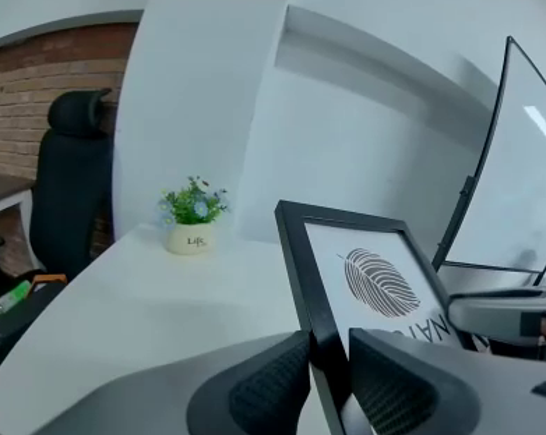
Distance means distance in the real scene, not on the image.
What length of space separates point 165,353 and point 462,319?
0.359m

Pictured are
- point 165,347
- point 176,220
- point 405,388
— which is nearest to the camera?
point 405,388

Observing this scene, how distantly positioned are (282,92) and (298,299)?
2.451 ft

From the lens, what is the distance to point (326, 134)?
0.732 meters

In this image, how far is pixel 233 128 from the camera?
1.849 ft

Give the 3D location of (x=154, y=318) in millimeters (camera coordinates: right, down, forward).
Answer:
(-202, 161, 321)

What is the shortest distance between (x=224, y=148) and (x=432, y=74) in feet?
2.477

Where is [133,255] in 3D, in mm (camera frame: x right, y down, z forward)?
(-329, 85, 469)

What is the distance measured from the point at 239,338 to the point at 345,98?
79.9cm

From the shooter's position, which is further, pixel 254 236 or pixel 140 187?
pixel 254 236

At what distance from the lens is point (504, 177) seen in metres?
0.475

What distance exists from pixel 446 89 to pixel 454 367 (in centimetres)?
98.0

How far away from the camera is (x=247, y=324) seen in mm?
347

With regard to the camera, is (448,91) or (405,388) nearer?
(405,388)

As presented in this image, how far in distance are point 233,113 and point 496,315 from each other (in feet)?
2.090

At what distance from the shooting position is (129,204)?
2.048 feet

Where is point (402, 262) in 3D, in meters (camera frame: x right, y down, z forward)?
(0.108, 0.039, 0.153)

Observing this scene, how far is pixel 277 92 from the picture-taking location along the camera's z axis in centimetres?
69.0

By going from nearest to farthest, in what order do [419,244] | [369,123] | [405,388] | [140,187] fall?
[405,388], [140,187], [369,123], [419,244]

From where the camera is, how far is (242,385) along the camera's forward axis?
0.062 meters

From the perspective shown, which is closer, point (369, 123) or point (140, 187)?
point (140, 187)

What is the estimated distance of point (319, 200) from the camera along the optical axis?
0.811 meters

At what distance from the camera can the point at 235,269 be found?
0.502 m
